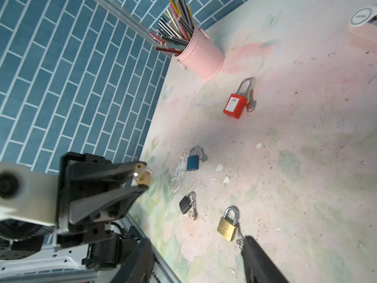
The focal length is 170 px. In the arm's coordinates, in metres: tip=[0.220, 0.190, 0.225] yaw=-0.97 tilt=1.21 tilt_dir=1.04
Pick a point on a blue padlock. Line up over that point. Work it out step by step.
Blue padlock: at (193, 162)
Where the gripper would land: (316, 251)
Offset right in the picture ~ -0.216 m
Offset up in the picture ~ 0.191 m
Picture right, in the arm's axes = (cos(yaw), sin(yaw)) = (cos(-0.97), sin(-0.97)) = (0.565, -0.825)
Picture up, in the arm's axes = (-sin(yaw), cos(yaw)) = (0.825, 0.565)
Move = offset right * picture right + offset up * picture up = -0.216 * (0.565, -0.825) + 0.191 * (0.825, 0.565) = (0.036, 0.286) m
Target = tip + move = (0.220, 0.190) + (0.036, 0.286) = (0.256, 0.476) m
Length of the move = sqrt(0.036**2 + 0.286**2) = 0.288 m
Lined up already (within 0.02 m)? 0.288 >= 0.02, so no
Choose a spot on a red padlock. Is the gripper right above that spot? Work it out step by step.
Red padlock: at (235, 106)
Where the gripper would land: (316, 251)
Offset right in the picture ~ -0.064 m
Offset up in the picture ~ 0.260 m
Picture right, in the arm's axes = (cos(yaw), sin(yaw)) = (cos(-0.97), sin(-0.97)) = (0.565, -0.825)
Picture up, in the arm's axes = (-sin(yaw), cos(yaw)) = (0.825, 0.565)
Move = offset right * picture right + offset up * picture up = -0.064 * (0.565, -0.825) + 0.260 * (0.825, 0.565) = (0.178, 0.200) m
Target = tip + move = (0.220, 0.190) + (0.178, 0.200) = (0.398, 0.390) m
Length of the move = sqrt(0.178**2 + 0.200**2) = 0.268 m
Lined up (within 0.02 m)? 0.268 >= 0.02, so no
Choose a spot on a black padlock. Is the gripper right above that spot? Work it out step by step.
Black padlock: at (185, 203)
Where the gripper would land: (316, 251)
Offset right in the picture ~ -0.250 m
Offset up in the picture ~ 0.102 m
Picture right, in the arm's axes = (cos(yaw), sin(yaw)) = (cos(-0.97), sin(-0.97)) = (0.565, -0.825)
Picture up, in the arm's axes = (-sin(yaw), cos(yaw)) = (0.825, 0.565)
Move = offset right * picture right + offset up * picture up = -0.250 * (0.565, -0.825) + 0.102 * (0.825, 0.565) = (-0.057, 0.264) m
Target = tip + move = (0.220, 0.190) + (-0.057, 0.264) = (0.163, 0.454) m
Length of the move = sqrt((-0.057)**2 + 0.264**2) = 0.270 m
Lined up (within 0.02 m)? 0.270 >= 0.02, so no
